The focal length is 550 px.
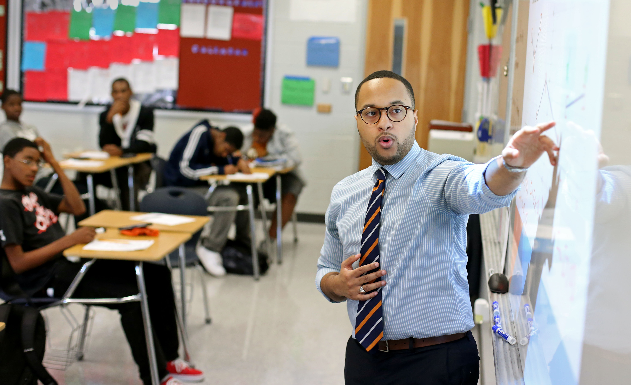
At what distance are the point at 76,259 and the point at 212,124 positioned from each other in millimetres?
2812

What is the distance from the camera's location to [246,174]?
4.09 m

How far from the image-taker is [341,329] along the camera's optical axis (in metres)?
3.10

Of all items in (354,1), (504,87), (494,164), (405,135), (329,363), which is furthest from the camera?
(354,1)

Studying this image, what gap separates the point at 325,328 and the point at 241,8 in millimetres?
3466

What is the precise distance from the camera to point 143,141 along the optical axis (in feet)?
15.5

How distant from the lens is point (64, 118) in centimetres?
563

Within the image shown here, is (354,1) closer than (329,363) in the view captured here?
No

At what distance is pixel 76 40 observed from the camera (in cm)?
552

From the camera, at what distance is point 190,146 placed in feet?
13.4

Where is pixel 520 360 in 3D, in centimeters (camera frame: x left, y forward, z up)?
(-41, 111, -34)

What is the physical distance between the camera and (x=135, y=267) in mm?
2311

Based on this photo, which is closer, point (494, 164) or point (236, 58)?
point (494, 164)

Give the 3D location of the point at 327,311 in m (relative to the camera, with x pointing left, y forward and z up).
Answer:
(-0.07, 3.37, -0.73)

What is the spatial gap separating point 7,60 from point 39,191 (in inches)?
152

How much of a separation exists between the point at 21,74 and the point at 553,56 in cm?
582

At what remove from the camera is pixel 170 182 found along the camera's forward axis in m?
4.17

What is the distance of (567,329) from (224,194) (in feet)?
11.4

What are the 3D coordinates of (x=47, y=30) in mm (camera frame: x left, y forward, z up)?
(2699, 5527, 1631)

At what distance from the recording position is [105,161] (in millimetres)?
4406

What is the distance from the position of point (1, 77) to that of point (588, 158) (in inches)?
242

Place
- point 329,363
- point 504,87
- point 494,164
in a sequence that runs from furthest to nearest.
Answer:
1. point 329,363
2. point 504,87
3. point 494,164
